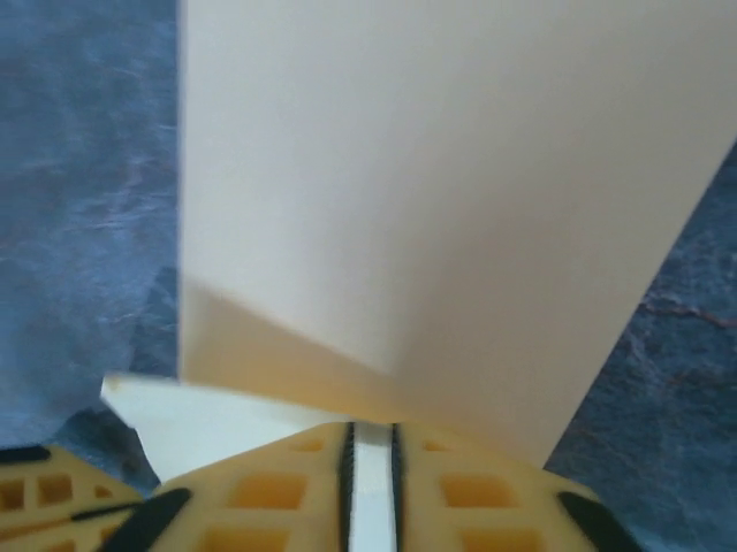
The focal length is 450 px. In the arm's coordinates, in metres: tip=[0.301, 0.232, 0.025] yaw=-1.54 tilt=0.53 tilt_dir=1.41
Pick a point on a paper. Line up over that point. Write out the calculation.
Paper: at (439, 194)
Where the gripper would land: (394, 417)
Offset right in the picture ≈ 0.008 m
Offset up in the picture ≈ 0.051 m
Picture right, in the arm's axes = (cos(yaw), sin(yaw)) = (cos(-1.54), sin(-1.54)) = (0.031, -1.000)
Picture up, in the arm's axes = (-sin(yaw), cos(yaw)) = (1.000, 0.031)
Move = offset right × picture right + offset up × picture up = 0.008 × (0.031, -1.000) + 0.051 × (1.000, 0.031) = (0.051, -0.006) m
New position = tip + move = (0.301, 0.232) + (0.051, -0.006) = (0.352, 0.226) m
Length of the move = √(0.051² + (-0.006)²) = 0.051 m
Lined up before the move (within 0.02 m)? 0.051 ≥ 0.02, so no
